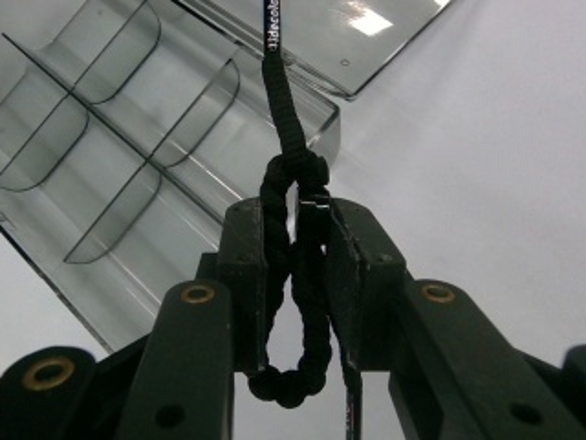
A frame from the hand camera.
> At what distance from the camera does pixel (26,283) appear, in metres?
Maybe 0.202 m.
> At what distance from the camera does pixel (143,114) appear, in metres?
Maybe 0.204 m.
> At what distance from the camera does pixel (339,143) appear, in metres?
Maybe 0.181 m.
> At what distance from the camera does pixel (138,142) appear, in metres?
Maybe 0.201 m.
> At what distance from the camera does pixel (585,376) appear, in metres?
Maybe 0.055 m.
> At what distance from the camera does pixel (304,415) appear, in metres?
Maybe 0.168 m.
